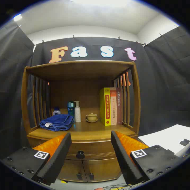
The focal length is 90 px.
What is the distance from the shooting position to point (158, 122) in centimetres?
106.4

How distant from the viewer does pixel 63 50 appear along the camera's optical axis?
44.53 inches

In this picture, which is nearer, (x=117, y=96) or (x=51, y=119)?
(x=51, y=119)

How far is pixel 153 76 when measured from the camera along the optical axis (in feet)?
3.889

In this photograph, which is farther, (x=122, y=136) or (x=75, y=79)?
(x=75, y=79)

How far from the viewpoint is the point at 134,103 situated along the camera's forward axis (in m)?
0.390

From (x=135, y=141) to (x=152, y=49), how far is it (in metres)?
1.940

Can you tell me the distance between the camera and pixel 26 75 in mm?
345

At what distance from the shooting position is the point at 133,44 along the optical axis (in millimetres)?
1296

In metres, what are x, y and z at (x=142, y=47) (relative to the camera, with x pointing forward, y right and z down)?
(1.297, 0.966, -1.108)

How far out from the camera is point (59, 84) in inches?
27.88

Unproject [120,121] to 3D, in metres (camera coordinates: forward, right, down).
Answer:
(0.539, 0.177, 0.203)

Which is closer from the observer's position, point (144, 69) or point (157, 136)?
point (157, 136)

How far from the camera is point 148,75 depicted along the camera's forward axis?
46.63 inches

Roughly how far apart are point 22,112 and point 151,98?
146.9 centimetres

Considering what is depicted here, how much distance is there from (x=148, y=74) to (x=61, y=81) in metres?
1.289

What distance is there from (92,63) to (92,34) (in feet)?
4.768

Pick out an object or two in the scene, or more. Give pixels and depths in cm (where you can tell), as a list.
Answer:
- white table (171,138)
- white pump bottle (77,112): 63.7 cm
- wooden cabinet (81,133): 41.1 cm
- dark round knob (80,154): 28.5 cm
- folded blue towel (57,122): 43.7 cm
- lidded tea cup (92,117): 60.7 cm
